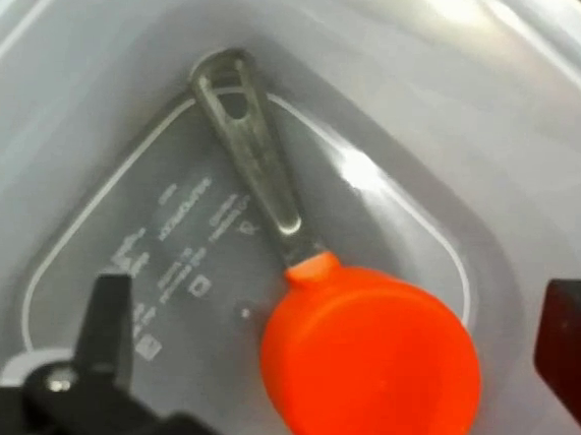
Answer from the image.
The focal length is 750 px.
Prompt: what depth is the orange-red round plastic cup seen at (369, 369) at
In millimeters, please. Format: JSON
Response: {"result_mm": 188}

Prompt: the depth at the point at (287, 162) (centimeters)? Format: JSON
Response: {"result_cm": 22.1}

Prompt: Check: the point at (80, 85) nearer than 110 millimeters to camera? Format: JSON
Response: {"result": false}

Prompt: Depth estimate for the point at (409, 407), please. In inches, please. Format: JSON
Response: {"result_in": 7.4}

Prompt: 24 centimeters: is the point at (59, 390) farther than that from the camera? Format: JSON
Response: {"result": false}

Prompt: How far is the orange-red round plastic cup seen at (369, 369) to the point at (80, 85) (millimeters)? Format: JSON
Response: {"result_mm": 110}

